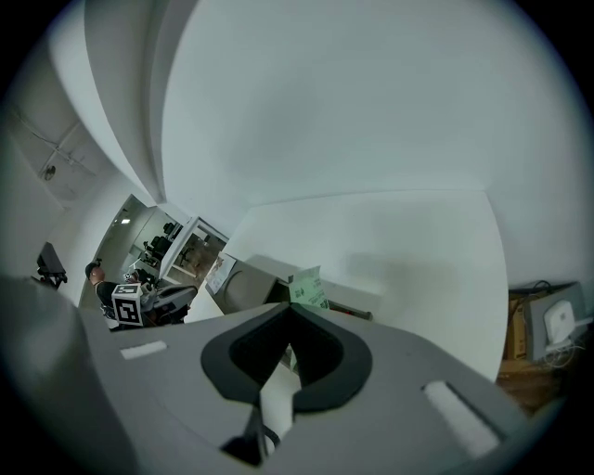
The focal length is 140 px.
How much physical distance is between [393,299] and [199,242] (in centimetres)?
432.6

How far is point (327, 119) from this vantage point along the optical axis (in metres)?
0.21

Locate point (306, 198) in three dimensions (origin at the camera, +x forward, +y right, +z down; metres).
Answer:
(0.440, 0.041, -0.117)

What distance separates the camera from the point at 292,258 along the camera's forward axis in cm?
33.1

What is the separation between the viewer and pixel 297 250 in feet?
1.11

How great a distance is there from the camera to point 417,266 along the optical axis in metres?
0.17

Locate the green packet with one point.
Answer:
(306, 288)

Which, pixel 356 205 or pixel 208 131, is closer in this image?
pixel 356 205

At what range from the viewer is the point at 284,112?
0.764 ft

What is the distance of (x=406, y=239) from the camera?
206 millimetres

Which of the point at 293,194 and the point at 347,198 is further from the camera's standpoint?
the point at 293,194

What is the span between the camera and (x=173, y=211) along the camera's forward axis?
7.937 ft

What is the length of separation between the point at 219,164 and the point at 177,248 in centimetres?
167.3

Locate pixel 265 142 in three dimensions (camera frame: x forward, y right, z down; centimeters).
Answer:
(31.9, -7.2, -23.6)

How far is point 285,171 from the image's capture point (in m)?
0.38

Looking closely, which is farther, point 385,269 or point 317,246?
point 317,246

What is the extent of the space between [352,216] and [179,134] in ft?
2.28

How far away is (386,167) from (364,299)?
255 mm
